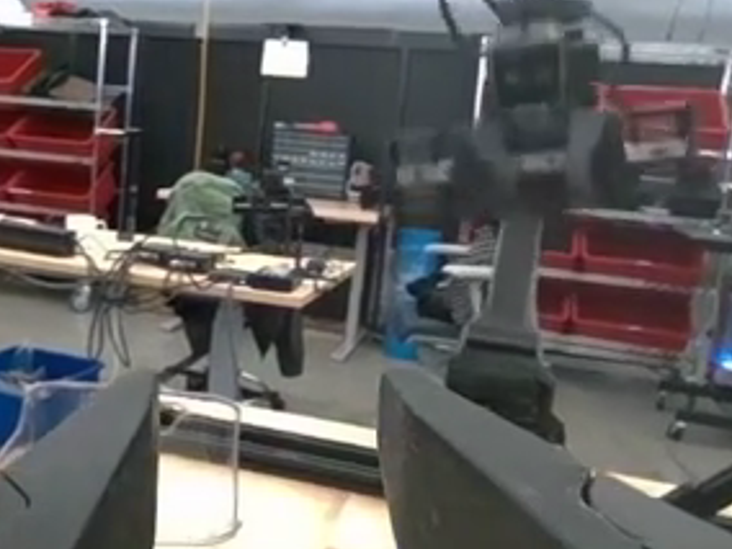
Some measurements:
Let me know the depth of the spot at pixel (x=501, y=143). About 1.8ft.
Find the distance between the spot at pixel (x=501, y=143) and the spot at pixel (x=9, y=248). About 7.0ft.
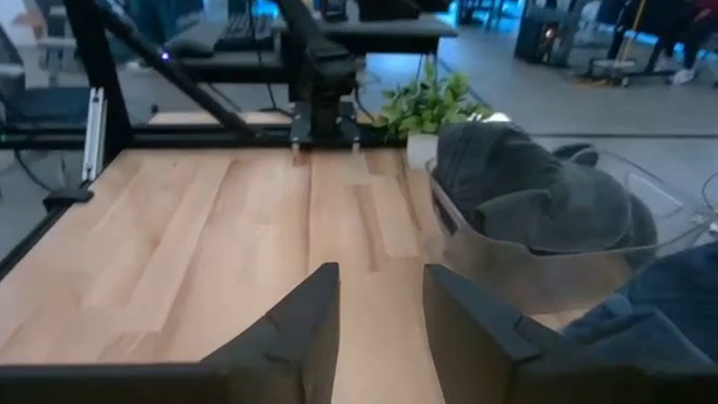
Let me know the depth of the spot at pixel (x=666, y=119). About 10.5ft.
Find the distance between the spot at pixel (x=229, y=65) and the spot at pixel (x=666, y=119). About 11.5ft.
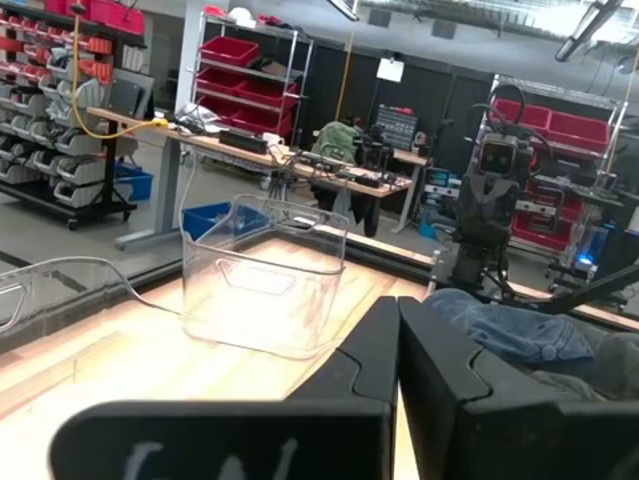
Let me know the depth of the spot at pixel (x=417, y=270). About 2.6ft.
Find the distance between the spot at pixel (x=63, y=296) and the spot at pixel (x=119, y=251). About 8.4ft.
